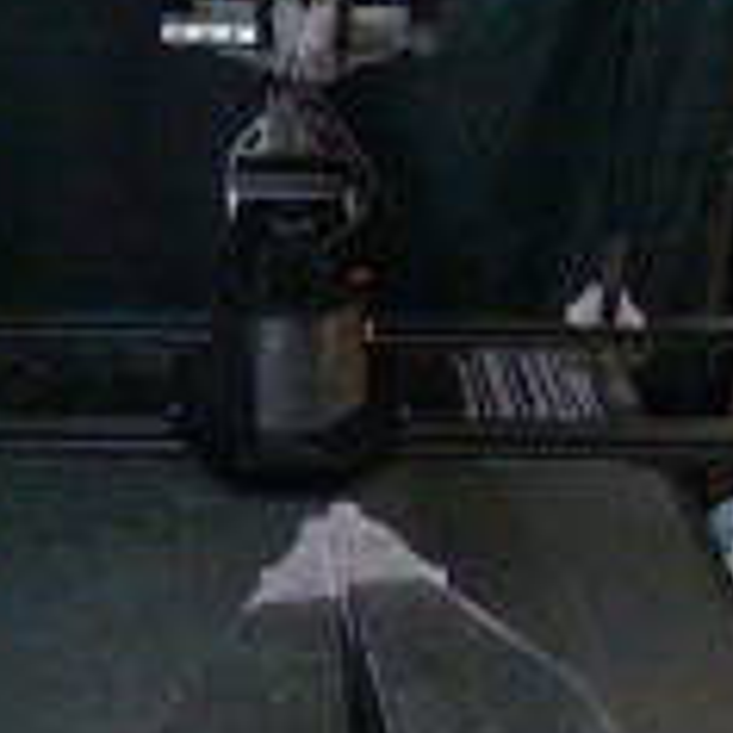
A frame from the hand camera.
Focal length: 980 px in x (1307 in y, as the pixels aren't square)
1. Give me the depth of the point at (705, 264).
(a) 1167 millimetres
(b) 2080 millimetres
(a) 1167 millimetres
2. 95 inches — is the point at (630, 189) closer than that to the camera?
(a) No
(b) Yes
(b) Yes
